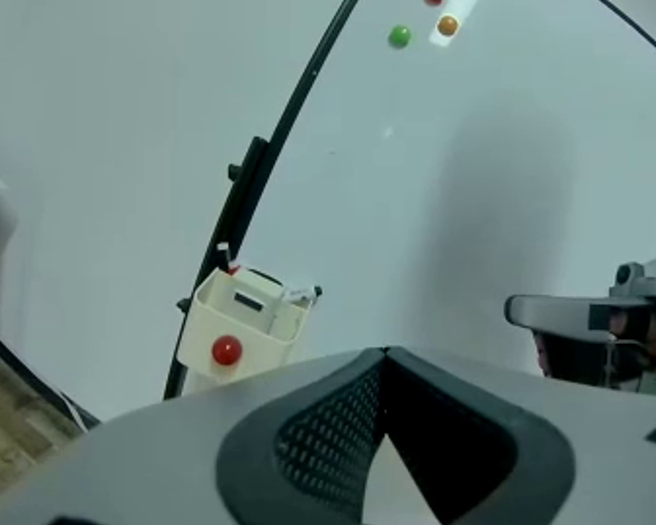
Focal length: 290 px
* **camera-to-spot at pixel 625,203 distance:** 13.8 inches.
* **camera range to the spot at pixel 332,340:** 16.6 inches.
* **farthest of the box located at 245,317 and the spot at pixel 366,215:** The spot at pixel 366,215.
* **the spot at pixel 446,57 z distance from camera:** 13.4 inches.
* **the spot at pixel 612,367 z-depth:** 7.2 inches.
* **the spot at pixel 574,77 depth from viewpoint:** 12.7 inches.
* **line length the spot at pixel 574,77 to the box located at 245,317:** 24.1 inches.
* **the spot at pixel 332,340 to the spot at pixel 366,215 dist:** 7.2 inches.
